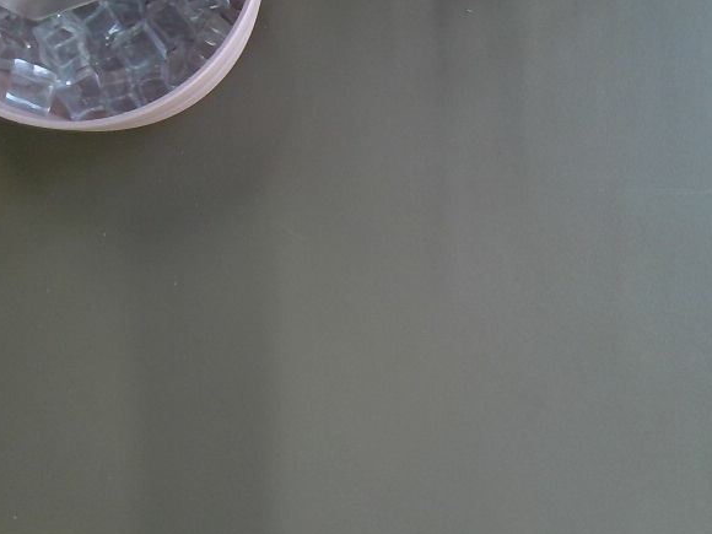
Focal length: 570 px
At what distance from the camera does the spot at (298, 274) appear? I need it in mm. 382
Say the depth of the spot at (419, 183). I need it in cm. 38.0
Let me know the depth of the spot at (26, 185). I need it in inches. 15.2
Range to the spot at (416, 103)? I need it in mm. 380
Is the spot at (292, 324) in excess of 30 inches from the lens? no
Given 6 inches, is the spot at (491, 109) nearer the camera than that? no
